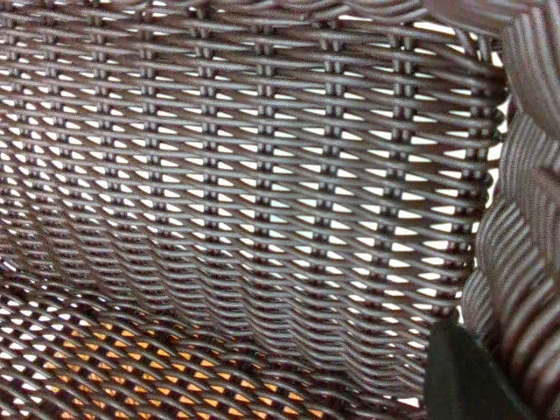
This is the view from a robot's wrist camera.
Prompt: Now find how far the spot at pixel x=444, y=194 is from the spot at pixel x=100, y=29.
(a) 13.7 cm
(b) 36.3 cm
(c) 8.4 cm
(d) 22.3 cm
Response: (a)

Prompt: Now find how far the spot at pixel x=258, y=269 is from the spot at pixel x=271, y=144.
(a) 7.0 cm
(b) 5.0 cm
Response: (b)

Prompt: Now find how far the spot at pixel x=465, y=80 is from the spot at pixel x=167, y=119.
(a) 21.6 cm
(b) 10.7 cm
(c) 15.2 cm
Response: (b)

Prompt: How far from the camera would you say the spot at pixel x=271, y=144 is?
(a) 36.1 cm
(b) 18.7 cm
Response: (b)

Prompt: Identify the one closer to the camera: the spot at pixel x=444, y=194 or the spot at pixel x=167, y=119.
(a) the spot at pixel x=167, y=119
(b) the spot at pixel x=444, y=194
Response: (b)

Prompt: Estimate the camera's range to the spot at pixel x=258, y=269.
(a) 20.6 cm
(b) 10.8 cm
Response: (a)

Prompt: Check if the spot at pixel x=465, y=80 is closer to camera than the spot at pixel x=330, y=145.
(a) Yes
(b) No
Response: (a)

Prompt: Tell me the distance from the camera to the spot at pixel x=100, y=29.
(a) 19.9 cm
(b) 10.4 cm
Response: (a)

